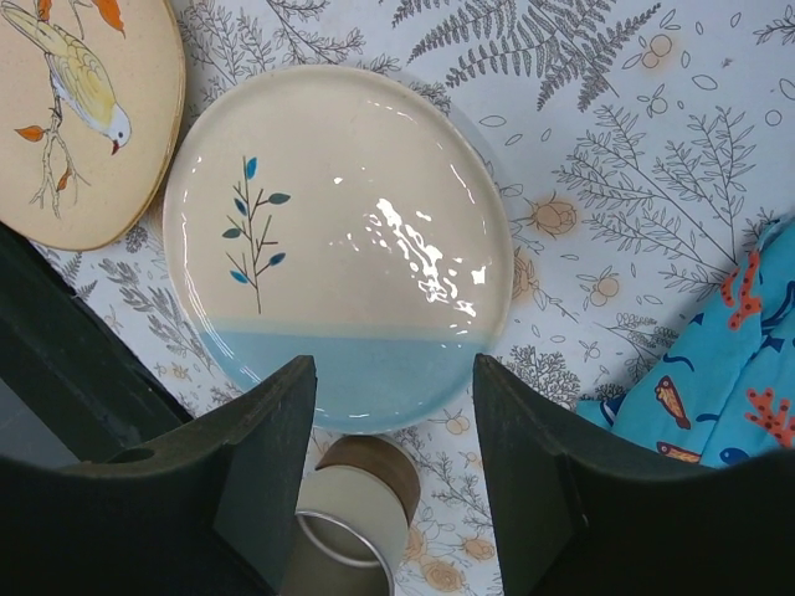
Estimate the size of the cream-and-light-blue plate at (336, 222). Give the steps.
Actual size ≈ 20.7 cm
Edge pixels: (243, 84), (436, 410)
Apparent size = √((436 − 243)² + (410 − 84)²) = 379 px
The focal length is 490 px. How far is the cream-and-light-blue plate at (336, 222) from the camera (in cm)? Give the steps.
Distance = focal length × actual size / apparent size = 490 × 20.7 / 379 = 26.8 cm
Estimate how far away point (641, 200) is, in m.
0.23
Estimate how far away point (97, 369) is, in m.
0.37
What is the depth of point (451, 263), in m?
0.26
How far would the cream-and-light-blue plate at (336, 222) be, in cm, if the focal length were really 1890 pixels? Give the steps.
Distance = focal length × actual size / apparent size = 1890 × 20.7 / 379 = 103.2 cm
